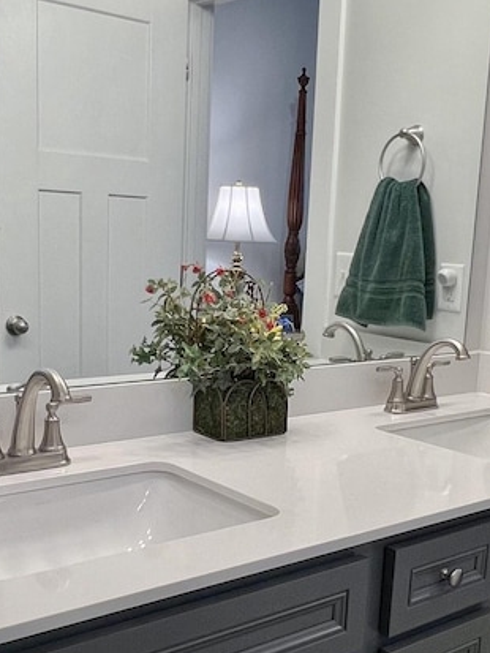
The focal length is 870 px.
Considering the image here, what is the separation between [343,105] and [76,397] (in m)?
0.90

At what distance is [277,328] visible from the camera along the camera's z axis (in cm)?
159

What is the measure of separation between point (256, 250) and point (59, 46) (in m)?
0.53

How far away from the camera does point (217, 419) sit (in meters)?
1.56

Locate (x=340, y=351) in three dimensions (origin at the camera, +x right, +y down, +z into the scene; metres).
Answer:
(0.21, 0.06, 1.92)

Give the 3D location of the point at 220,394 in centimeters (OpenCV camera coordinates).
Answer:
(-4, 12, 155)

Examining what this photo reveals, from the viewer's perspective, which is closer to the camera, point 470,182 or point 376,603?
point 376,603

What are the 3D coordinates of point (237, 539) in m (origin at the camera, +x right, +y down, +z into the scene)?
(-0.01, 0.26, 1.05)

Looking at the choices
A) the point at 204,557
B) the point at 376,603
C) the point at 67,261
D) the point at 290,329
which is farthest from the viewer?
the point at 290,329

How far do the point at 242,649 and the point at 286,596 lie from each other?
8cm

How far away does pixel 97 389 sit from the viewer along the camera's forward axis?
4.97ft

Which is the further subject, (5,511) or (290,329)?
(290,329)

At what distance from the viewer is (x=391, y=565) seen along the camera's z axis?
1185 mm

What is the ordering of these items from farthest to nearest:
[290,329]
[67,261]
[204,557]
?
[290,329], [67,261], [204,557]

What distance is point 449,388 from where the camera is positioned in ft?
6.96

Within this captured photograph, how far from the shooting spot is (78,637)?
870 millimetres

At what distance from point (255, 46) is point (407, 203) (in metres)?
0.52

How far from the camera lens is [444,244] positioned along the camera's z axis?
2.11 metres

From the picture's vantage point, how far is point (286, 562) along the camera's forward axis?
102cm

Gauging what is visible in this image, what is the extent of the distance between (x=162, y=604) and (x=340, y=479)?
18.8 inches

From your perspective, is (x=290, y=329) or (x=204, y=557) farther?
(x=290, y=329)

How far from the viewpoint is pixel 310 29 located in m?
1.84

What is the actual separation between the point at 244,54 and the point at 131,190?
0.37 m
